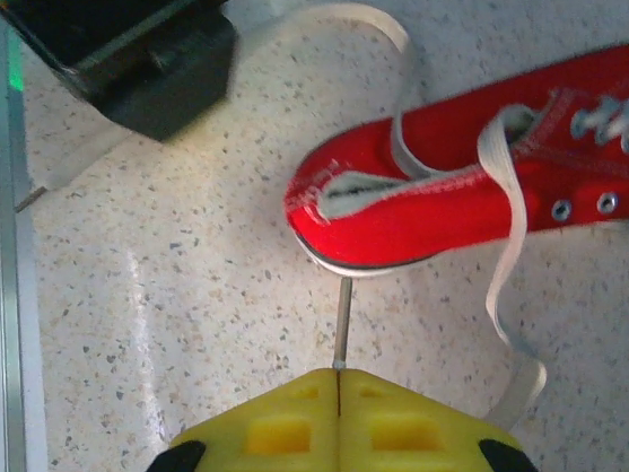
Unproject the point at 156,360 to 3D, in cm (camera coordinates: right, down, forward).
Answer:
(-7.1, 5.6, 20.3)

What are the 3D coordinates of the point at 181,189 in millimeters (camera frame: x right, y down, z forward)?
(-65, -23, 220)

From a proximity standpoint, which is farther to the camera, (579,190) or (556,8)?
(556,8)

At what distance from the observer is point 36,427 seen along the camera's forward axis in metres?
0.201

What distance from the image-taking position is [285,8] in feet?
0.787

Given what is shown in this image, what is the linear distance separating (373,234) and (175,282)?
0.103 metres

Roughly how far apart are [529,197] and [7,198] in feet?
0.792

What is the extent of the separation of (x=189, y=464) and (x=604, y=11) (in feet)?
0.937

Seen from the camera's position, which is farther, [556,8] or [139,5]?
[556,8]

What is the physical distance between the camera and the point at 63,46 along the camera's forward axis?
125 mm

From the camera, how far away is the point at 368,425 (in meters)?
0.069

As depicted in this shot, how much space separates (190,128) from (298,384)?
177mm

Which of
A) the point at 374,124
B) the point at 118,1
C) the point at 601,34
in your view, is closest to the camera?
the point at 118,1

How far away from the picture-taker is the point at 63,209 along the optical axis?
0.728ft

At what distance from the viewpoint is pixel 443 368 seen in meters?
0.195

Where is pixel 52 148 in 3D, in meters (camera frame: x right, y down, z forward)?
(-0.134, -0.045, 0.229)

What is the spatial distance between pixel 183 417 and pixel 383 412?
152 millimetres

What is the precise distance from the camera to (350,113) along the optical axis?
0.224 metres

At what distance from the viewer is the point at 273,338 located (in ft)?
0.663

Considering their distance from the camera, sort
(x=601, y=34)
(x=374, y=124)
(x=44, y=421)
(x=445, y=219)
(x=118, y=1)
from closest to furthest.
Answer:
(x=118, y=1)
(x=445, y=219)
(x=374, y=124)
(x=44, y=421)
(x=601, y=34)

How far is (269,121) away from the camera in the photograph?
22.6cm

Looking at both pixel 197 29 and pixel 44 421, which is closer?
pixel 197 29

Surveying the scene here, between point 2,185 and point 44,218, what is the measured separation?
30 mm
